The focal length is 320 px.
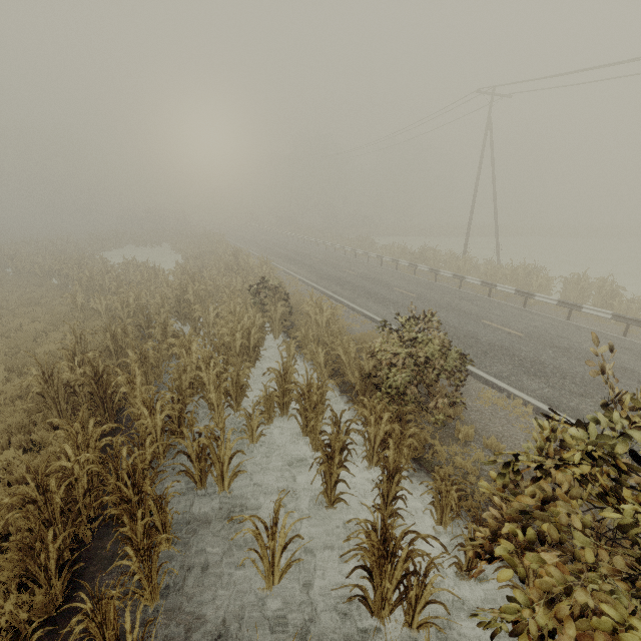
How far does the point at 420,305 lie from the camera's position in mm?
15375

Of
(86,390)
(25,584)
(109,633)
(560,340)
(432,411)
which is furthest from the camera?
(560,340)

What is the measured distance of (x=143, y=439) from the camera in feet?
18.7

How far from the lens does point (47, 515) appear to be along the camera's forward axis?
4.57 metres

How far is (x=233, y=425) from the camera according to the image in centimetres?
808

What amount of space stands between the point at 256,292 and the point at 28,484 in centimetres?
892

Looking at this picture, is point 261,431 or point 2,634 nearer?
point 2,634

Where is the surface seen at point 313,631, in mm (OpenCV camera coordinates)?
(-86, 4131, 4258)

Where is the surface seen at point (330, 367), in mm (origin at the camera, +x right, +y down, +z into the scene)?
(289, 1417, 9750)

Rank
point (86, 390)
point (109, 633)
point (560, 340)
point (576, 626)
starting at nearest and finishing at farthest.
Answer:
point (576, 626)
point (109, 633)
point (86, 390)
point (560, 340)

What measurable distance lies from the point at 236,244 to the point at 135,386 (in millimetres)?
33100

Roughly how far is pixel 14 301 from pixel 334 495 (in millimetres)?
18924

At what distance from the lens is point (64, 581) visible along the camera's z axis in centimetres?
438

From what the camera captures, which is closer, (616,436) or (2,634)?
(616,436)

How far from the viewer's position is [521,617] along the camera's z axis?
3.22m

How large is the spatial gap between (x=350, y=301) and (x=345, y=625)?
1306 centimetres

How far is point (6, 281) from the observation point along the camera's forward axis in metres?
19.2

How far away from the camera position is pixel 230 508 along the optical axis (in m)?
5.90

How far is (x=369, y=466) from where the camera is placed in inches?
269

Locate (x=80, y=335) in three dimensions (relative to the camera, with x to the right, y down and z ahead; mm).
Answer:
(-6946, 421, 9281)
